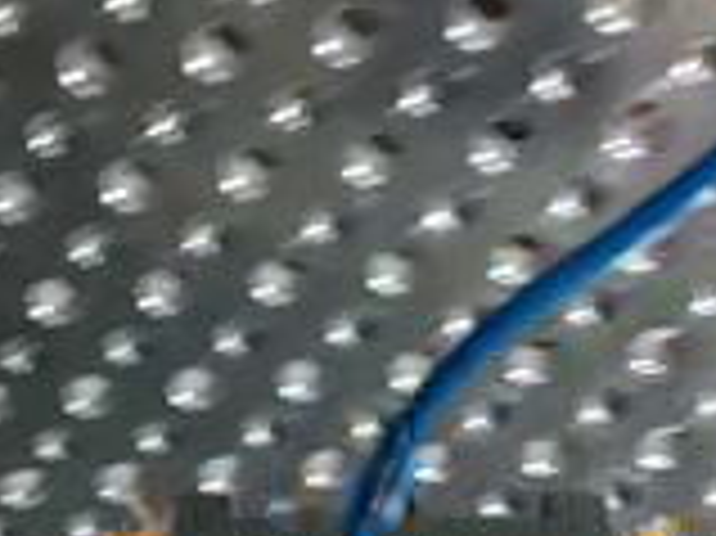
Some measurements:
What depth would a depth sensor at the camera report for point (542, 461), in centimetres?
About 24.1 cm.

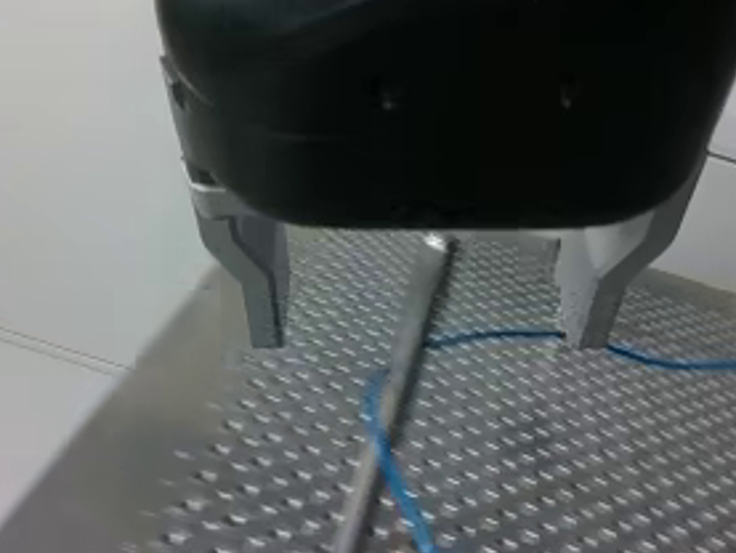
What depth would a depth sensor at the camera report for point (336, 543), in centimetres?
About 32.4 cm.

